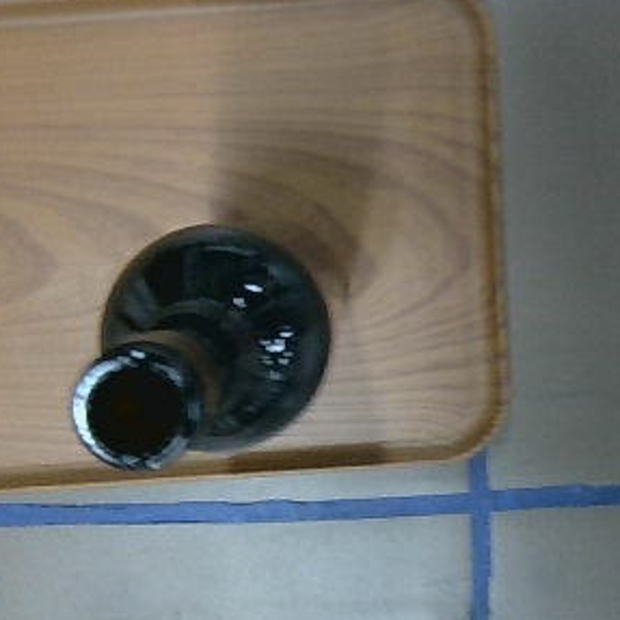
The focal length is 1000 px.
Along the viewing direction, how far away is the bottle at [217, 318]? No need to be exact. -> 14 in, roughly.
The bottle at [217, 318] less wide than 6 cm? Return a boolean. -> False
